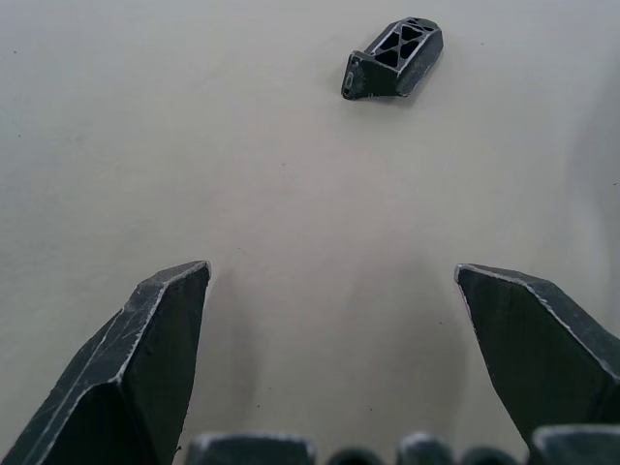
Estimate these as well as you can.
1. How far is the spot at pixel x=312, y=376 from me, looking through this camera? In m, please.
0.098
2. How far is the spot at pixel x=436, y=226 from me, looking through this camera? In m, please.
0.124
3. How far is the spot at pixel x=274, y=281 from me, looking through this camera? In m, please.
0.113
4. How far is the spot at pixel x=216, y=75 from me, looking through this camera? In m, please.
0.167
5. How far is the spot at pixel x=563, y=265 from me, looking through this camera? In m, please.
0.116
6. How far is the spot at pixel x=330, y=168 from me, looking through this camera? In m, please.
0.138
